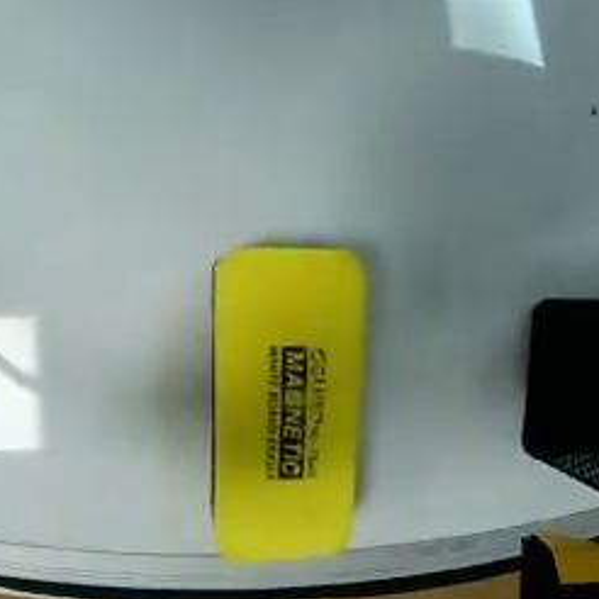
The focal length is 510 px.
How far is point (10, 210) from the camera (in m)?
0.181
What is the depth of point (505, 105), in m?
0.190
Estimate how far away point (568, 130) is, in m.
0.193
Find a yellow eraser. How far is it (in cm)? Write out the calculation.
Location: (286, 303)
Opposite edges: (215, 402), (359, 402)
Apparent size = 359 - 215 = 144 px
Actual size ≈ 4.8 cm
Depth = focal length * actual size / apparent size = 510 * 4.8 / 144 = 17.0 cm
